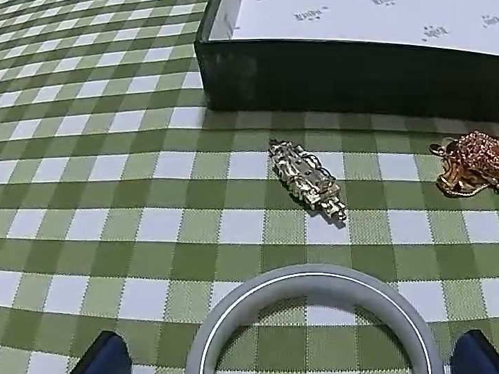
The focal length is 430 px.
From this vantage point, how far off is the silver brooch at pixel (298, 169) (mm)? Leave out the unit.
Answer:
157
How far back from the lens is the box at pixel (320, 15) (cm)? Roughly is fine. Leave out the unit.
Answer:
24
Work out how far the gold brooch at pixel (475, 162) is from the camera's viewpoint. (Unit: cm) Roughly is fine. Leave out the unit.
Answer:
16
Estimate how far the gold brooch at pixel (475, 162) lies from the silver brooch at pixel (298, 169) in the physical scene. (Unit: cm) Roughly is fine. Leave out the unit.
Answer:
7
